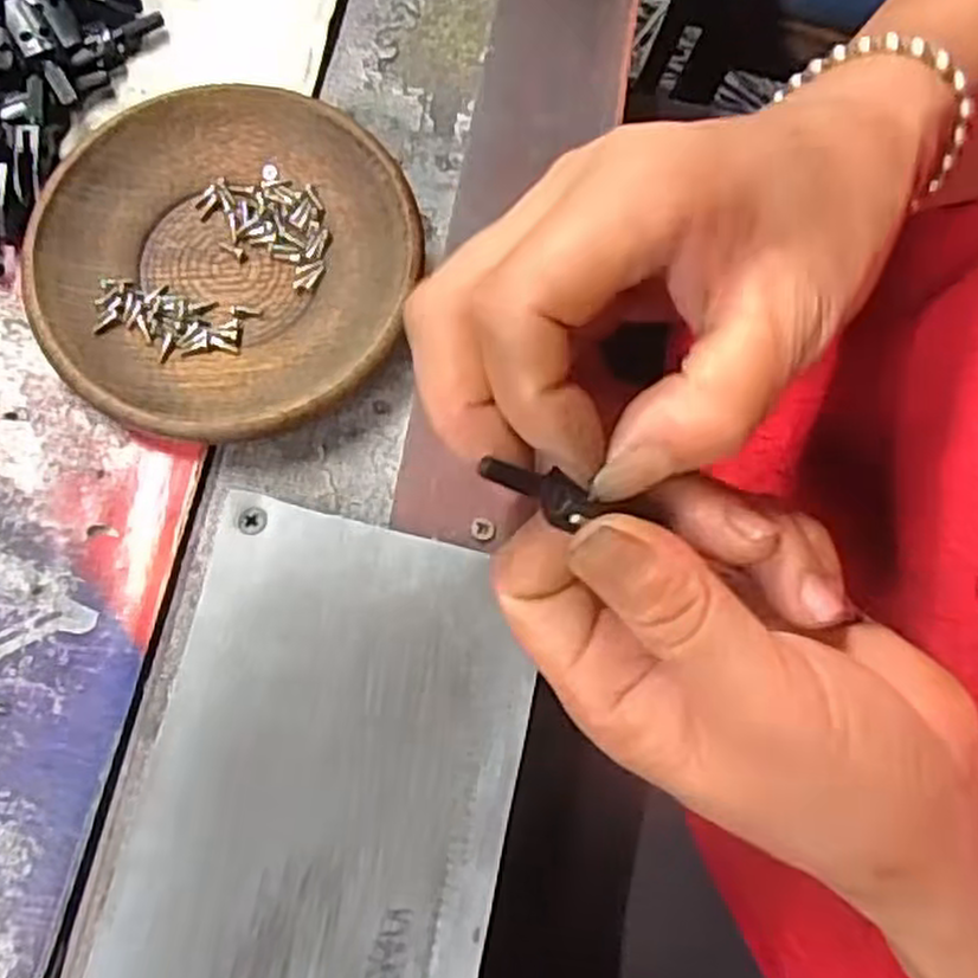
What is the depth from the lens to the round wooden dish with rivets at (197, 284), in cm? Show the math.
Opposite edges: (21, 261), (424, 261)
Physical size parallel to the image plane ≈ 12.3 cm
Apparent size = 424 − 21 = 403 px
Focal length ≈ 900 px
Depth = focal length × physical size / apparent size = 900 × 12.3 / 403 = 27.5 cm
